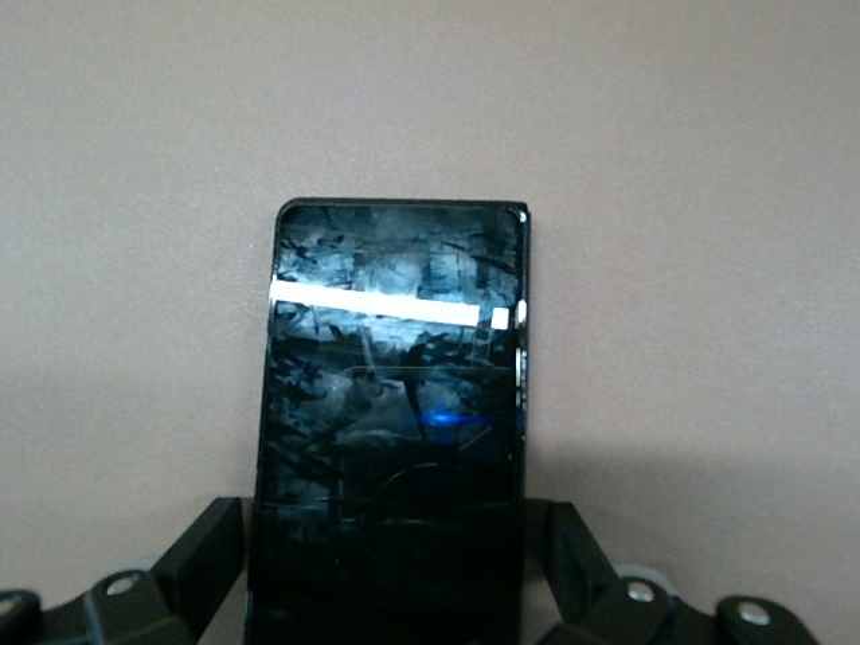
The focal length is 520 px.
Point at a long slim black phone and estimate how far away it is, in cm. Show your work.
Location: (386, 531)
Opposite edges: (262, 421), (523, 426)
Size in the image = √((523 - 262)² + (426 - 421)²) = 261 px
Real size ≈ 7.1 cm
Distance from the camera = focal length · real size / size in the image = 520 · 7.1 / 261 = 14.1 cm
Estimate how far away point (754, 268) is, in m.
0.153
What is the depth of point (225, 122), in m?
0.165
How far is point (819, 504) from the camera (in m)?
0.145
